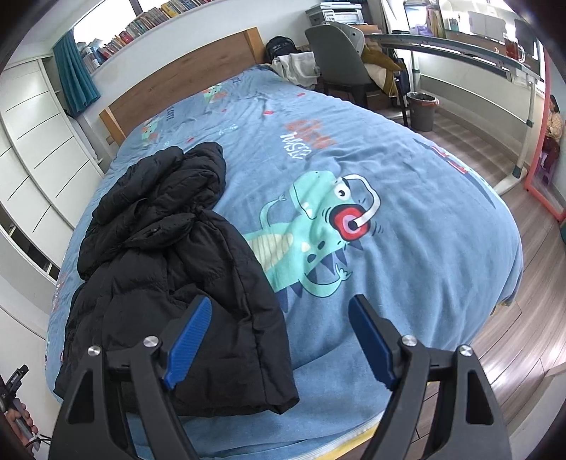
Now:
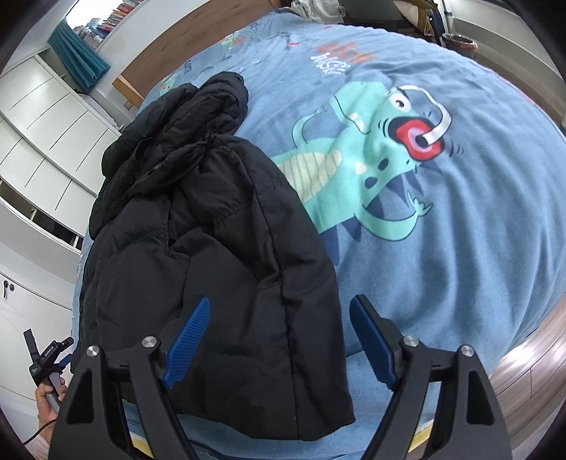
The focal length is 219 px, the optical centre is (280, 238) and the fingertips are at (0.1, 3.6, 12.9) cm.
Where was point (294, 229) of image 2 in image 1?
[259, 290]
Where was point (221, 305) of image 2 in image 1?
[214, 335]
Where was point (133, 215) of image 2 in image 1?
[135, 266]
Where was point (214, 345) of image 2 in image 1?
[214, 353]
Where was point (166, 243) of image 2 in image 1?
[167, 292]
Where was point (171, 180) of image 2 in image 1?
[168, 243]
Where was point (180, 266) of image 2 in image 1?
[180, 310]
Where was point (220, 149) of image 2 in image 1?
[207, 225]
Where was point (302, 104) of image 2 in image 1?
[269, 189]
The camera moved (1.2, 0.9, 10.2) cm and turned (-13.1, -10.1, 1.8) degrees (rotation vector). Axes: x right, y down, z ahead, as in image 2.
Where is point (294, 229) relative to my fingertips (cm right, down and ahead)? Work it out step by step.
Same point in image 1: (259, 290)
Lens distortion: too large to triangulate
Depth ≈ 15.1 cm
Right of the camera = (x - centre x) * depth / focal length = (294 - 280) * 15.1 / 219 = 1.0 cm
Down from the camera = (y - centre y) * depth / focal length = (229 - 238) * 15.1 / 219 = -0.6 cm
Offset = (right, down, depth) - fingertips = (1.0, -0.6, 15.1) - (0.1, 3.6, 12.9) = (0.9, -4.2, 2.2) cm
Between the fingers? no
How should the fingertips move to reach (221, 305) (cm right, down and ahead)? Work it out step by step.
Same point in image 1: (214, 335)
Lens distortion: too large to triangulate
Depth ≈ 14.7 cm
Right of the camera ≈ -4.2 cm
Down from the camera ≈ 4.8 cm
Offset = (right, down, depth) - fingertips = (-4.2, 4.8, 14.7) - (0.1, 3.6, 12.9) = (-4.3, 1.2, 1.8) cm
Between the fingers? maybe
